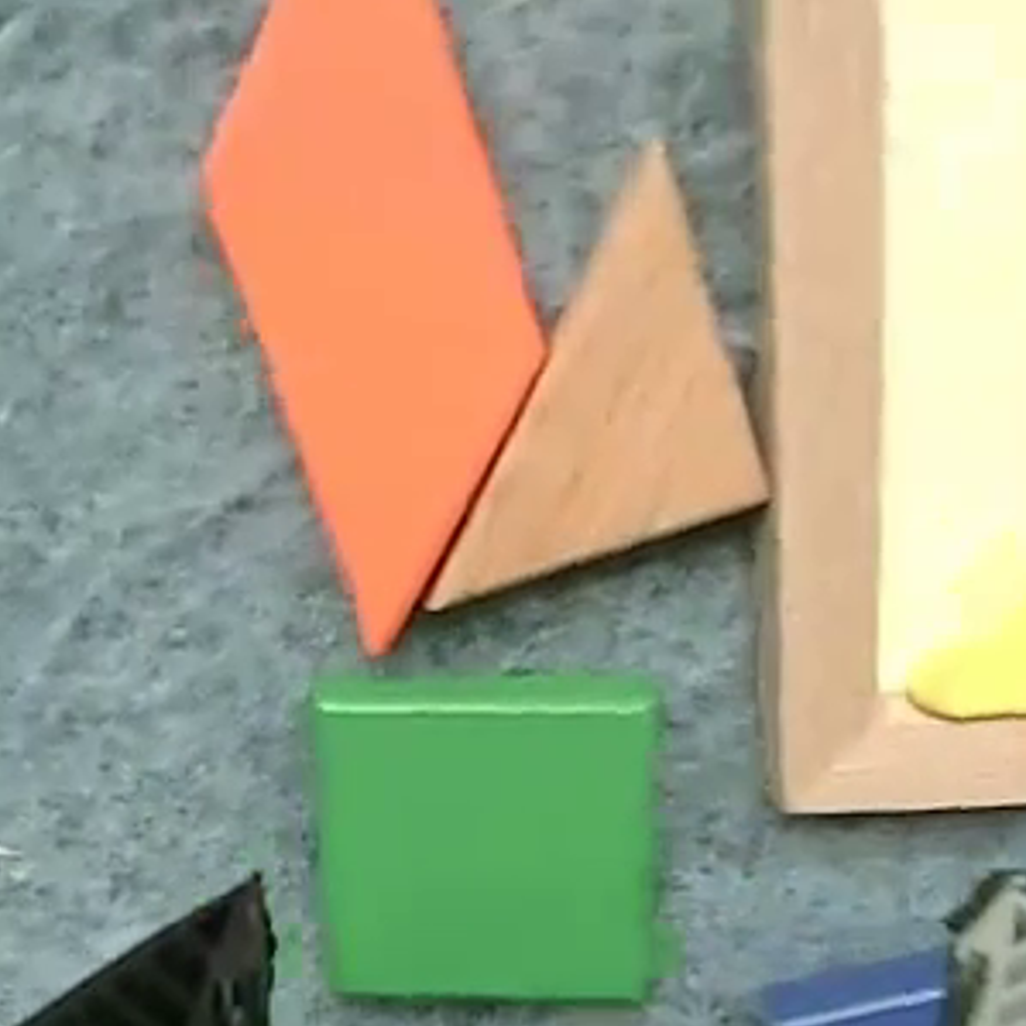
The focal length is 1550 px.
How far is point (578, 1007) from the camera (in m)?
0.176
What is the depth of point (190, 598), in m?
0.162
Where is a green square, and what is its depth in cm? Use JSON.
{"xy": [482, 835], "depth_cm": 15.9}
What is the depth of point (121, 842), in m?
0.172
